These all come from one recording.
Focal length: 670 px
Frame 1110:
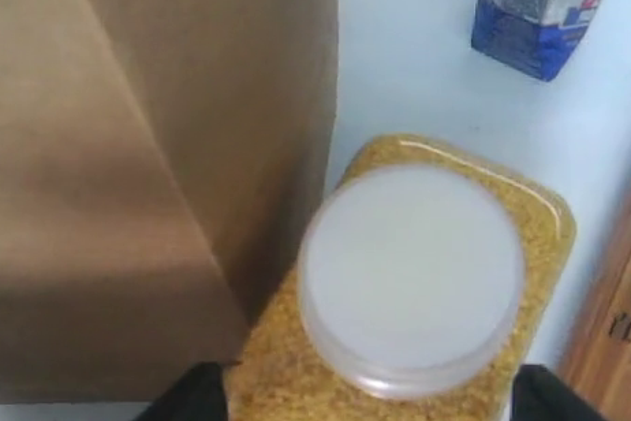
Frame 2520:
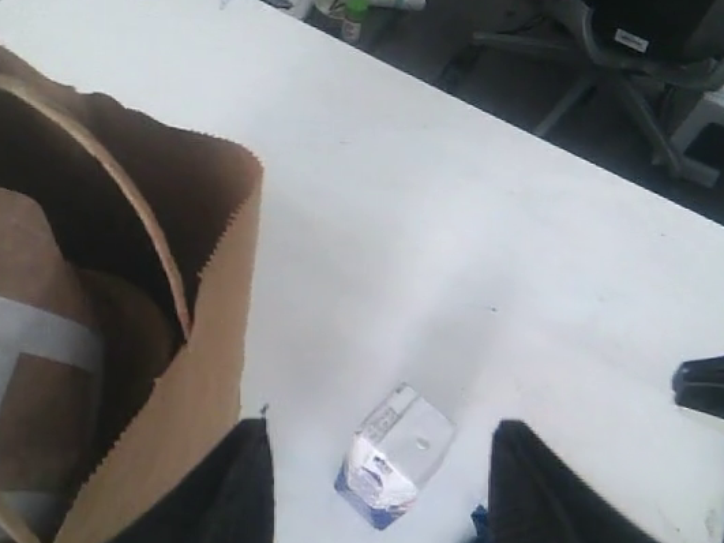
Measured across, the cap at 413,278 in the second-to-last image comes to 3.9cm.
